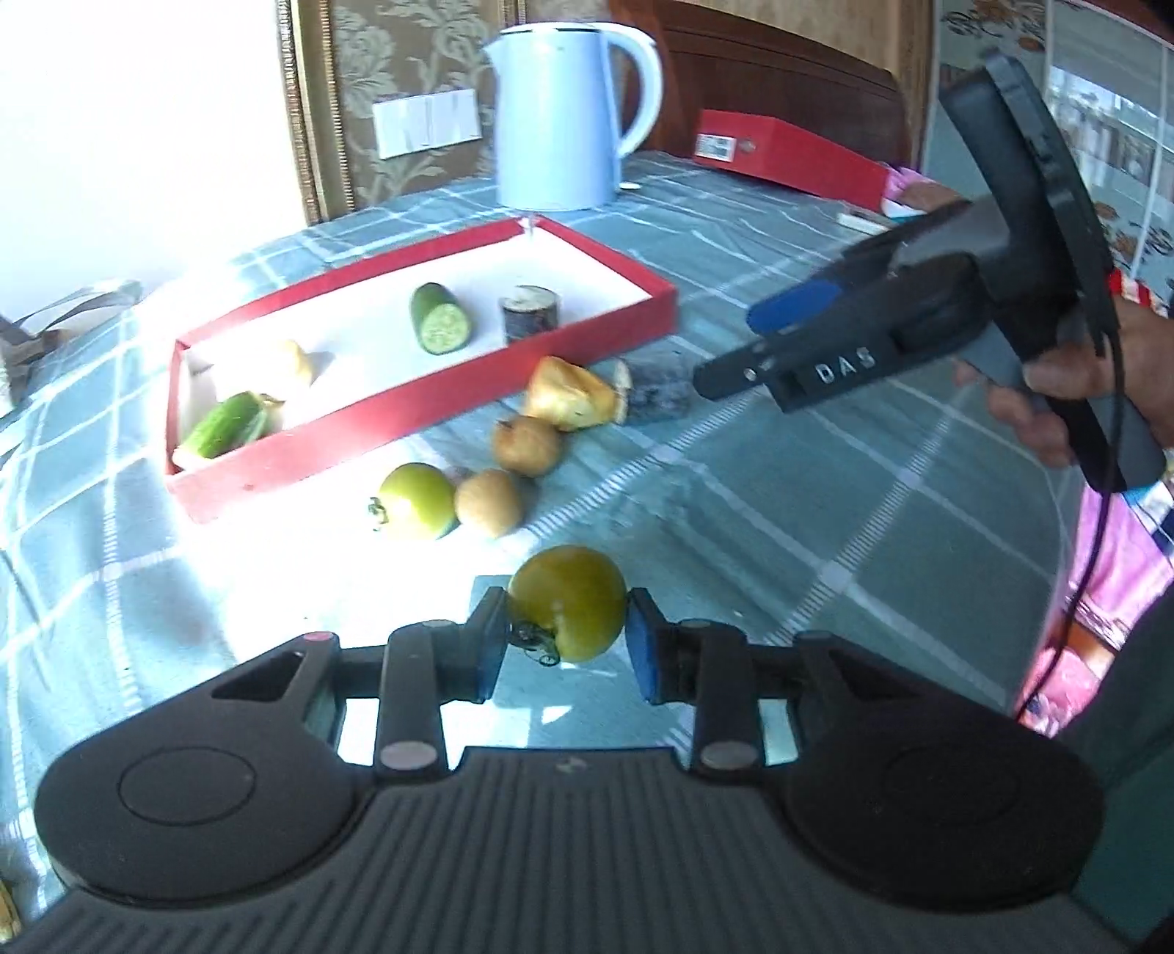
1. Is it the green tomato or the dark stub that's farther from the camera?
the dark stub
2. Say the depth of the red tray.
10.5 inches
3. the green tomato how wide
1.2 inches
4. How far from the red tray at pixel (411, 411) is the yellow chunk at pixel (572, 392)?
3.2 inches
5. how far is it the green tomato at pixel (566, 602) to the dark stub at pixel (530, 312)
8.4 inches
